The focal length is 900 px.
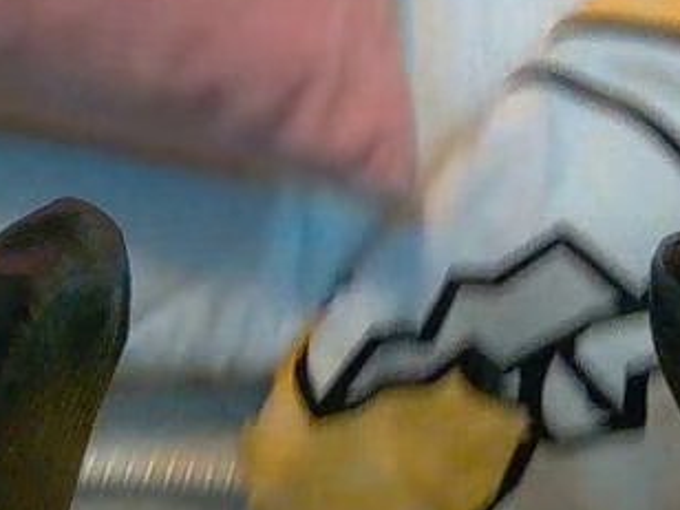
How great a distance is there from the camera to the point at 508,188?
0.846ft

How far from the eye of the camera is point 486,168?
261 mm

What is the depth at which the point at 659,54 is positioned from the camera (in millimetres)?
270

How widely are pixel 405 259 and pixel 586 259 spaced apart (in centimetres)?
5.1

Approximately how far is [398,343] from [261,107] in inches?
3.55

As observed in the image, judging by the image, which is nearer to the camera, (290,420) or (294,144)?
(294,144)

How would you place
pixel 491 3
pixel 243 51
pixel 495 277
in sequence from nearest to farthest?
pixel 243 51, pixel 495 277, pixel 491 3

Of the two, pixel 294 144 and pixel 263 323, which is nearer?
pixel 294 144

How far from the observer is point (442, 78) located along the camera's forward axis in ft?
0.922

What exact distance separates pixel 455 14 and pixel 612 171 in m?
0.079

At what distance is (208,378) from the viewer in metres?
0.289

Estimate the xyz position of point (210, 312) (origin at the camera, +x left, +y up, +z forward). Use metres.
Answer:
(0.040, -0.017, 0.276)

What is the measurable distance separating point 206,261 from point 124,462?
0.085 m

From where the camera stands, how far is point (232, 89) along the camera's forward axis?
20.4 centimetres

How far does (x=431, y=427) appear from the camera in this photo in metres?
0.270

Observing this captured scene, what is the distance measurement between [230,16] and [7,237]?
0.400ft

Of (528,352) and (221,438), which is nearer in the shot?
(528,352)

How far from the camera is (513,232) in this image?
256 mm

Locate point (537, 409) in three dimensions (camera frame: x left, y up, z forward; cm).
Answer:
(-5.7, -4.5, 26.6)

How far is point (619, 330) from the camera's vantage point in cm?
25.6

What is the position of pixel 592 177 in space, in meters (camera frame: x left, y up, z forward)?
(-0.072, 0.022, 0.256)

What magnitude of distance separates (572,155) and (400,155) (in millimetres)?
64

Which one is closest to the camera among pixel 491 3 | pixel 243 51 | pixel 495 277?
pixel 243 51
